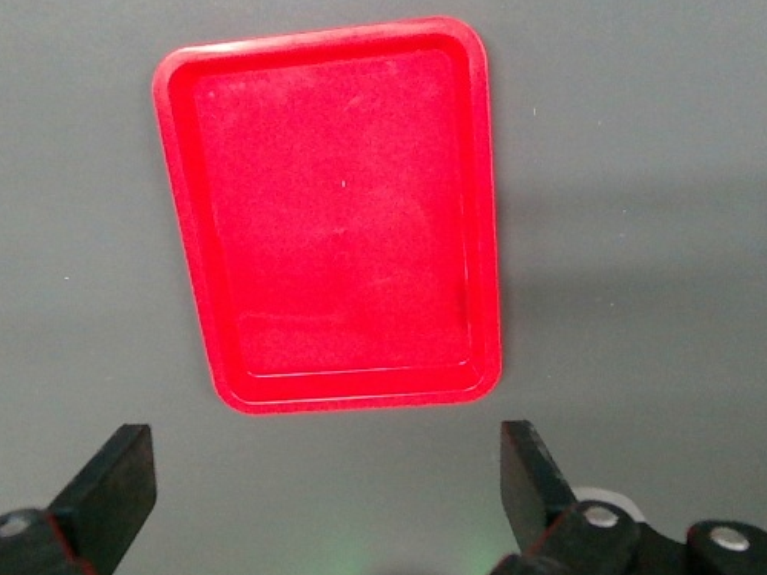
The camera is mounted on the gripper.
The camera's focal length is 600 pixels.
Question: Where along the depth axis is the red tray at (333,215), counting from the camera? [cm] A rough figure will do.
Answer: 52 cm

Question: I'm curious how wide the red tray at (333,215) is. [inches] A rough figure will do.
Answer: 11 in

